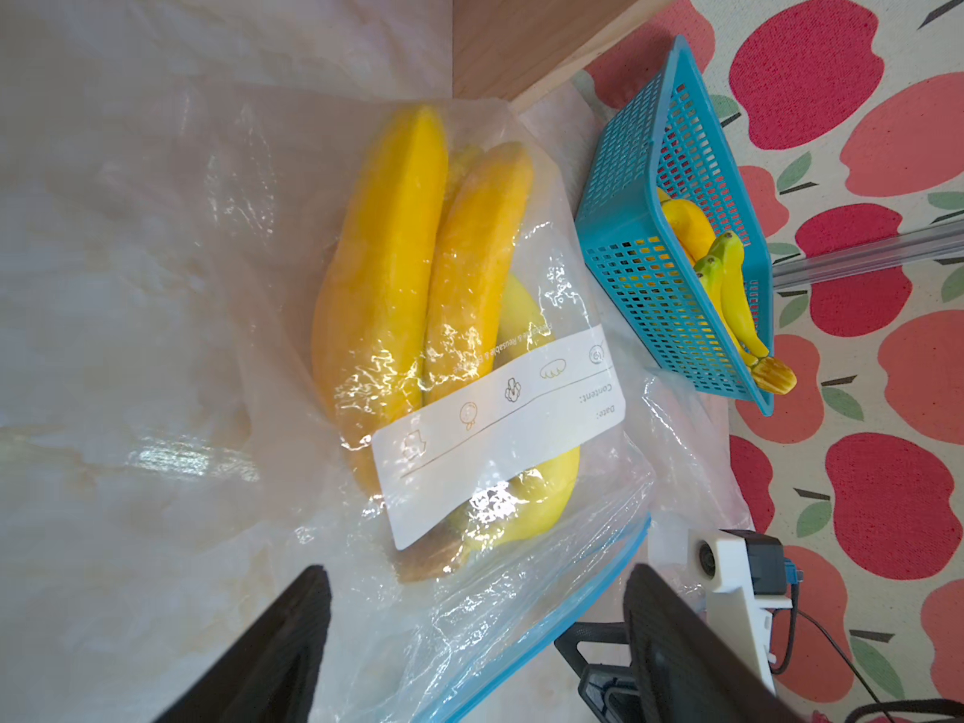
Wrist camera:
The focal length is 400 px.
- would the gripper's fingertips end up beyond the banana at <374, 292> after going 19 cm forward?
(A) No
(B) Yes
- B
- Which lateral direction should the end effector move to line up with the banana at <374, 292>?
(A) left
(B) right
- A
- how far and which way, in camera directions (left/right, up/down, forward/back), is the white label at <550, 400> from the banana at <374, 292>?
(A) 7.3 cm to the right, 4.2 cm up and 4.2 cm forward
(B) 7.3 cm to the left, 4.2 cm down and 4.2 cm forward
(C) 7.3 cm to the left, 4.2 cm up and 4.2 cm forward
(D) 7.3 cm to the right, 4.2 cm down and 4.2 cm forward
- D
